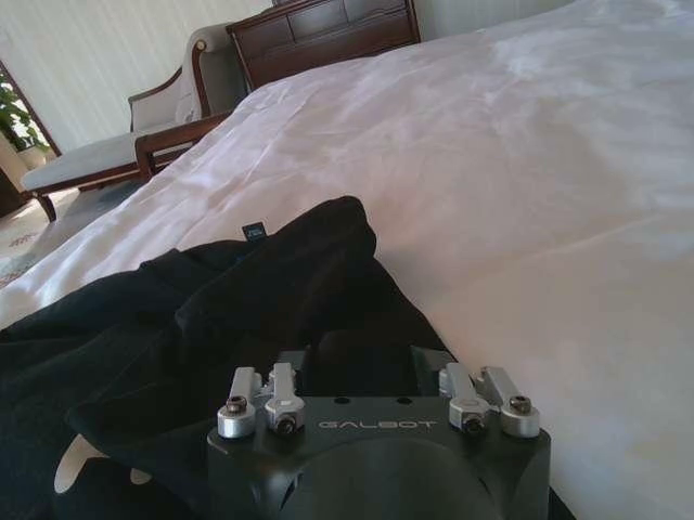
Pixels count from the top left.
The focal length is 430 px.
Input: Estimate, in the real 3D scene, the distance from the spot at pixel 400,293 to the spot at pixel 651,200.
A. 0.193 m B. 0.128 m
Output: A
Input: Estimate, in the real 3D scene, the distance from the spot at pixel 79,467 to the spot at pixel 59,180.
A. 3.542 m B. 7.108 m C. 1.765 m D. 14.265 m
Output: A
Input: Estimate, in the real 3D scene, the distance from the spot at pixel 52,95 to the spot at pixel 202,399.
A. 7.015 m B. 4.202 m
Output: B
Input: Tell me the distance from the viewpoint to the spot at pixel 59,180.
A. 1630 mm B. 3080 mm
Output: B
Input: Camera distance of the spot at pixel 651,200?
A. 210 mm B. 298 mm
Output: B
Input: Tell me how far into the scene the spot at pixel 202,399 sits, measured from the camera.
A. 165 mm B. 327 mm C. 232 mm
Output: C
